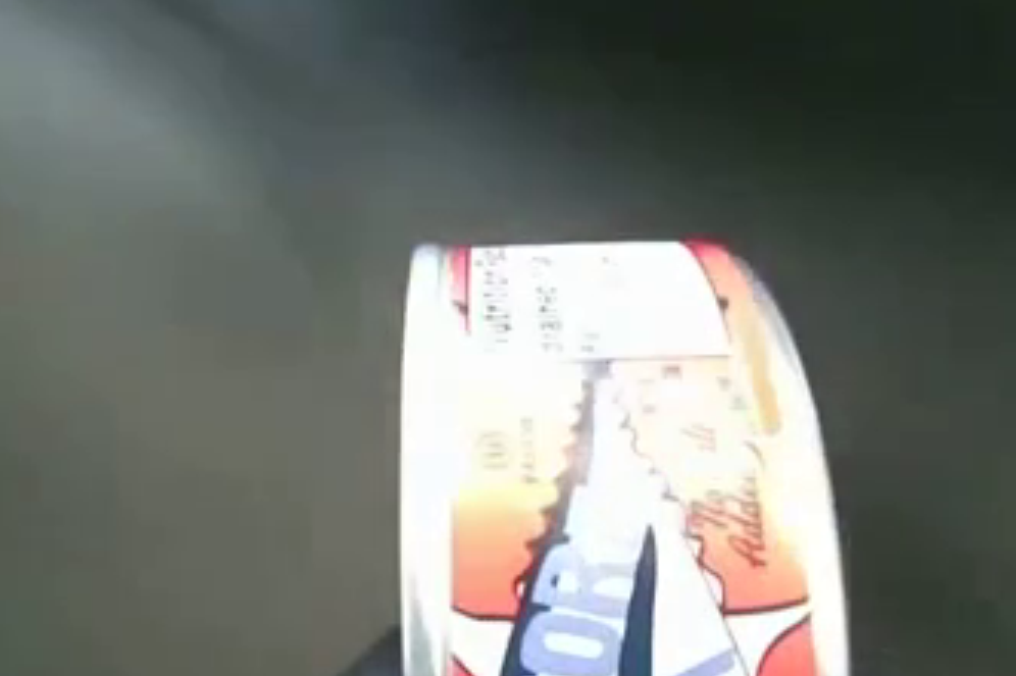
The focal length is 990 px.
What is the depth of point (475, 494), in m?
0.082
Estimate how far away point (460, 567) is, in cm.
8.0
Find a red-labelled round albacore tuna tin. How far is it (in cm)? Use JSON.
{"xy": [619, 558], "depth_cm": 8.0}
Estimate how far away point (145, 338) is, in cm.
32.5
